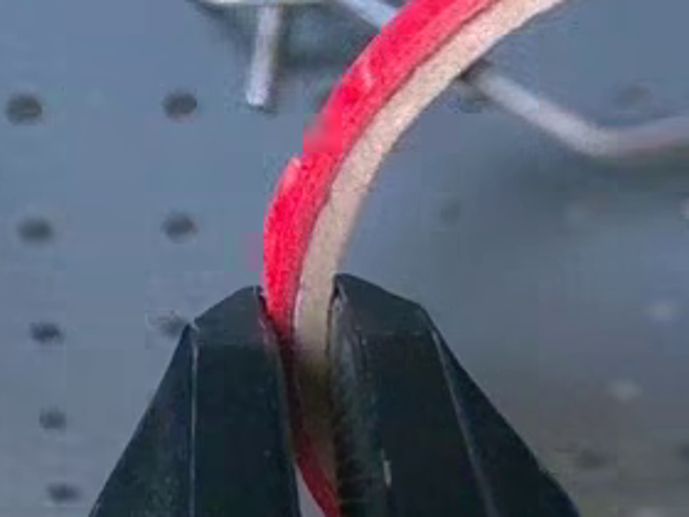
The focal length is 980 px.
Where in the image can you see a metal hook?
(545, 112)

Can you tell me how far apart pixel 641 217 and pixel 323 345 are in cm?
9.5

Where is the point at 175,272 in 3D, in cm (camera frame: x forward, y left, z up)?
(16.3, 2.9, -0.2)

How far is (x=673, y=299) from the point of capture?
0.613 feet

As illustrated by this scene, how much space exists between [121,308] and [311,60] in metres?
0.055

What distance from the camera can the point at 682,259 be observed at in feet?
0.591

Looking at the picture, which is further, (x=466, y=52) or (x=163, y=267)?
(x=163, y=267)

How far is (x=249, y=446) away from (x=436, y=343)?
21mm

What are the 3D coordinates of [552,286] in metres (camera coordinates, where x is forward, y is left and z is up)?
(0.178, -0.036, -0.005)

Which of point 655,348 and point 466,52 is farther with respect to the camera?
point 655,348

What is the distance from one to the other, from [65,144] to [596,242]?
0.092 metres

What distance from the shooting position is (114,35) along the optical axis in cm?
13.7

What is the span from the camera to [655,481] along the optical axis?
0.722ft

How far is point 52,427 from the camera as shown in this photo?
180 millimetres

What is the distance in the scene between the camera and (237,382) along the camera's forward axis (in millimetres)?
78

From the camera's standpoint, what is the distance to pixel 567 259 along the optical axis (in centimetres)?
17.4

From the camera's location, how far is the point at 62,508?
0.196 metres

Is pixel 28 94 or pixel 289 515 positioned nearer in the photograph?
pixel 289 515
